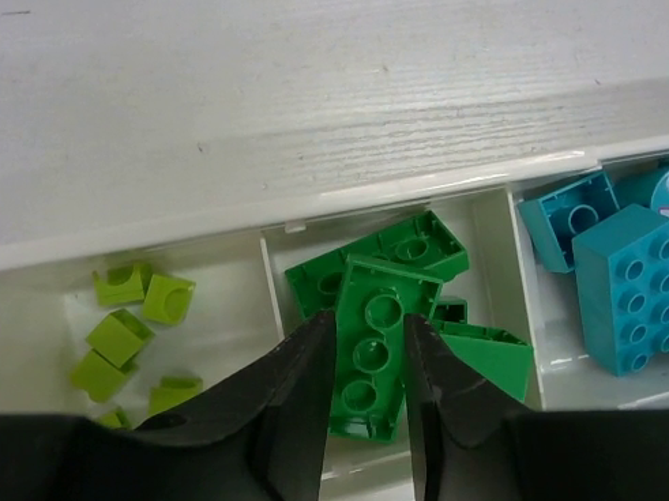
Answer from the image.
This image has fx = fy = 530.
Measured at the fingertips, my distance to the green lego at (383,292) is three centimetres.
